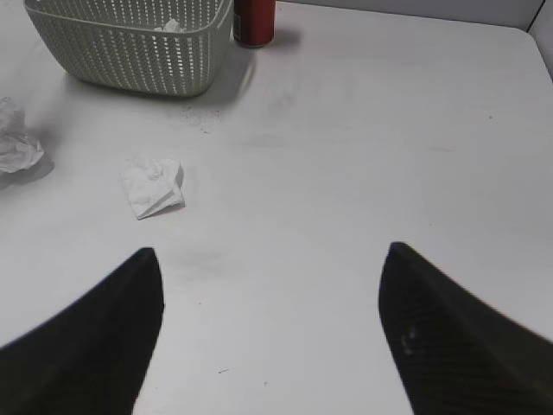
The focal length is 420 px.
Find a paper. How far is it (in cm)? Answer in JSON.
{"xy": [150, 181], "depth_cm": 40.1}
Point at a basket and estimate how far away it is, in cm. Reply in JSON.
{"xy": [104, 41], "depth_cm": 41.5}
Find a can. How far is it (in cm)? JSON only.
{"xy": [254, 15], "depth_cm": 48.6}
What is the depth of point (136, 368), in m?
0.10
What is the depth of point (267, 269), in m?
0.35
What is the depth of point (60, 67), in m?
0.51
